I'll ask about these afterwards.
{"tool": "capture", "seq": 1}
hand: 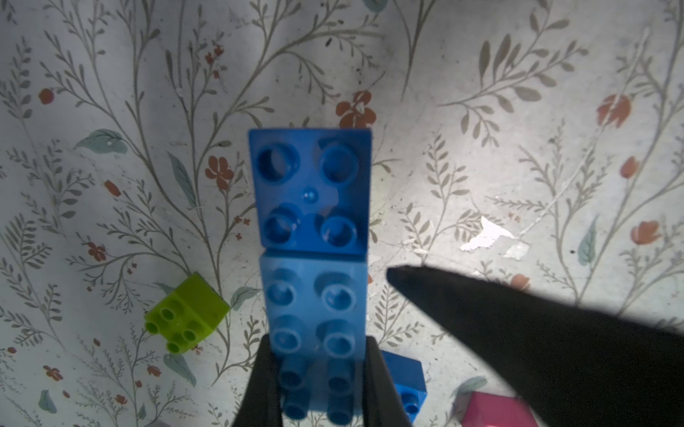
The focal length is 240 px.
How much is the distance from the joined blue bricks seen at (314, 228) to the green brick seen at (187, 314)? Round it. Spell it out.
twelve centimetres
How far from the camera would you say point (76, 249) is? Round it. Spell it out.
sixteen centimetres
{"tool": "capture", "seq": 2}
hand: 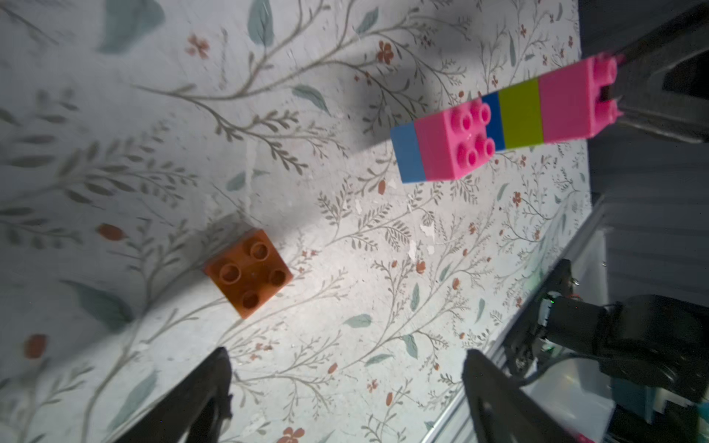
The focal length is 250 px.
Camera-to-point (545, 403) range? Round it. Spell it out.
forty-three centimetres
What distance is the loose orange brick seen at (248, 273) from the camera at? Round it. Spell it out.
thirteen centimetres
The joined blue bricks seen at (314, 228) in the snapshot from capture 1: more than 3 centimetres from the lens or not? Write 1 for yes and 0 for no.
1
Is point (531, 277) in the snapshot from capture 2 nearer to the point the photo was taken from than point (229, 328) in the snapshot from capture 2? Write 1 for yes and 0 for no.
0
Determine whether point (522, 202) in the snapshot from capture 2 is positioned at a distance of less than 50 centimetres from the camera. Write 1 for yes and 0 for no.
1
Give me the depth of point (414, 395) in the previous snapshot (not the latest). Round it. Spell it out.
thirteen centimetres
